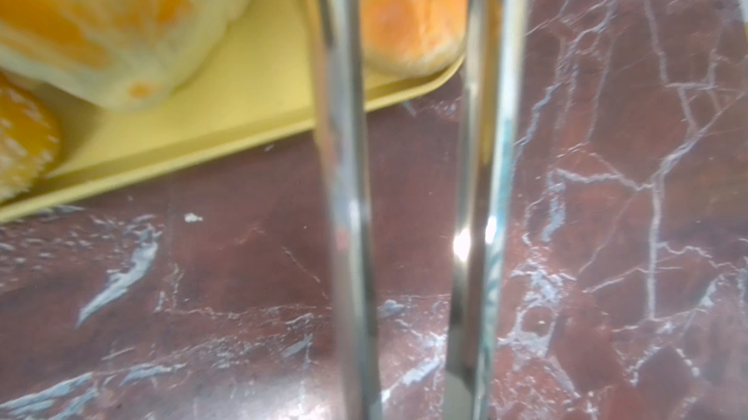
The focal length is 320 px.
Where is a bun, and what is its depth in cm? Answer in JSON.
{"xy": [410, 16], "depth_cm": 10.9}
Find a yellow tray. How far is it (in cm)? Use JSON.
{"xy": [215, 122], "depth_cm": 12.0}
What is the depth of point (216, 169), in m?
0.123
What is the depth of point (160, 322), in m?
0.117
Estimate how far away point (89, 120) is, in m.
0.107
